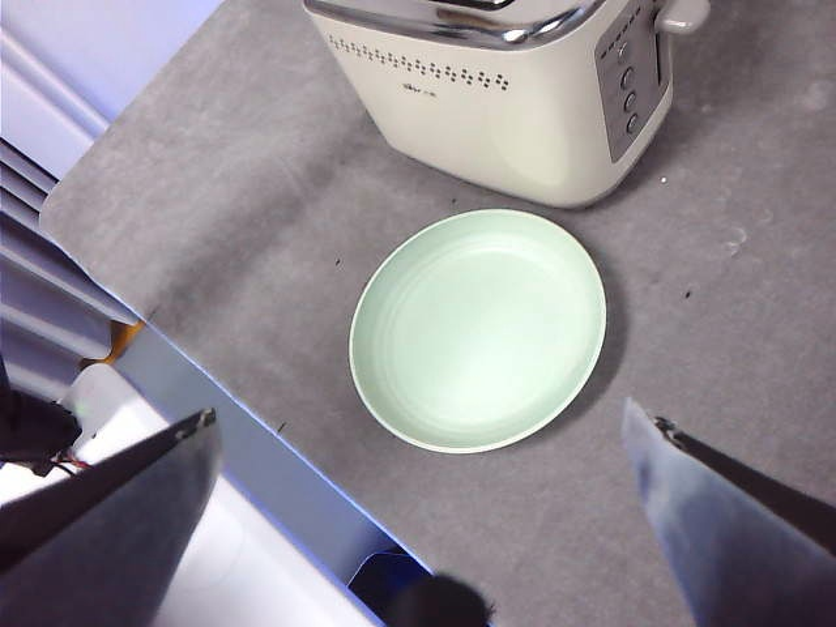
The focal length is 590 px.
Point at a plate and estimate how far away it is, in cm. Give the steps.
Pixel: (478, 327)
Opposite edges: (383, 426), (572, 237)
Apparent size = √((572 − 383)² + (426 − 237)²) = 267 px
Real size ≈ 19.6 cm
Depth = focal length × real size / apparent size = 590 × 19.6 / 267 = 43.3 cm
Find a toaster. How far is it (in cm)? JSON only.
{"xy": [523, 90], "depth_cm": 36.1}
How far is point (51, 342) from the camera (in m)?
1.600
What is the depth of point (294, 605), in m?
0.413
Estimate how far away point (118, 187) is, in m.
0.734
